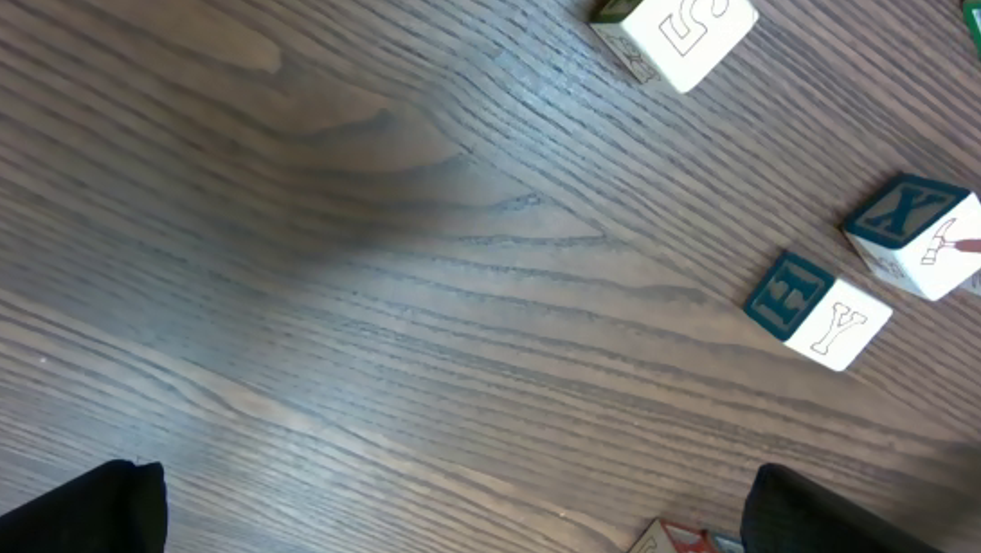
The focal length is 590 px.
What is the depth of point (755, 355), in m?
0.25
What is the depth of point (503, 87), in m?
0.20
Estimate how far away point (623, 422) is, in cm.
26.1
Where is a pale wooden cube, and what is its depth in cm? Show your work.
Position in the image: (924, 236)
Edge pixels: (886, 188), (963, 281)
Apparent span = sqrt((963 - 886)**2 + (281 - 188)**2) = 121 px
True span ~ 4.2 cm
Distance from the camera = focal length * true span / apparent span = 590 * 4.2 / 121 = 20.5 cm
